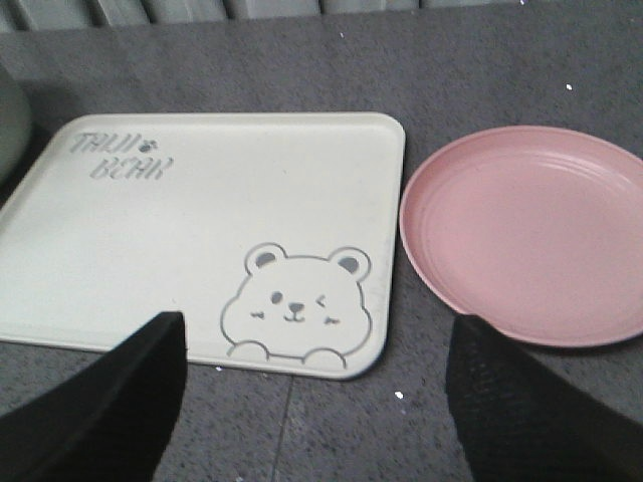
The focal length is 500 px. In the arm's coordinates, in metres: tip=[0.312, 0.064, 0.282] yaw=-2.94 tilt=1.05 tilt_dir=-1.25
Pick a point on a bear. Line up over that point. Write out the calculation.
Bear: pixel (297, 308)
Where the gripper would land: below the image
Error right in the image ≈ -0.055 m
Error up in the image ≈ 0.134 m
Image right, in the arm's axes = (cos(yaw), sin(yaw)) = (cos(-2.94), sin(-2.94)) = (-0.980, -0.200)
Image up, in the arm's axes = (-sin(yaw), cos(yaw)) = (0.200, -0.980)
Move = error right × image right + error up × image up = -0.055 × (-0.980, -0.200) + 0.134 × (0.200, -0.980) = (0.081, -0.120) m
Target = tip + move = (0.312, 0.064) + (0.081, -0.120) = (0.393, -0.056) m
Length of the move = √(0.081² + (-0.120)²) = 0.145 m
Lined up before the move (within 0.02 m)? 0.145 ≥ 0.02, so no
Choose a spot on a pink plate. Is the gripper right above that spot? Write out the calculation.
Pink plate: pixel (520, 218)
Where the gripper would land: below the image
Error right in the image ≈ 0.123 m
Error up in the image ≈ 0.201 m
Image right, in the arm's axes = (cos(yaw), sin(yaw)) = (cos(-2.94), sin(-2.94)) = (-0.980, -0.200)
Image up, in the arm's axes = (-sin(yaw), cos(yaw)) = (0.200, -0.980)
Move = error right × image right + error up × image up = 0.123 × (-0.980, -0.200) + 0.201 × (0.200, -0.980) = (-0.080, -0.222) m
Target = tip + move = (0.312, 0.064) + (-0.080, -0.222) = (0.232, -0.158) m
Length of the move = √((-0.080)² + (-0.222)²) = 0.236 m
Lined up (within 0.02 m)? 0.236 ≥ 0.02, so no
